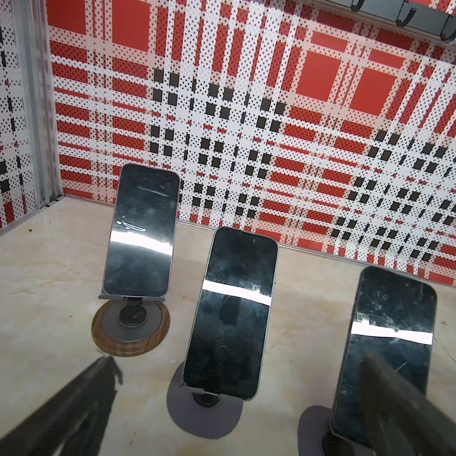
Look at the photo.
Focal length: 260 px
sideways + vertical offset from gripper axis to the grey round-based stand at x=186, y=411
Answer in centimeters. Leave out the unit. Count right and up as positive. -4.9, -19.1
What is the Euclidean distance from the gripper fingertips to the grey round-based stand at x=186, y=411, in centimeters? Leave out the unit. 21.9
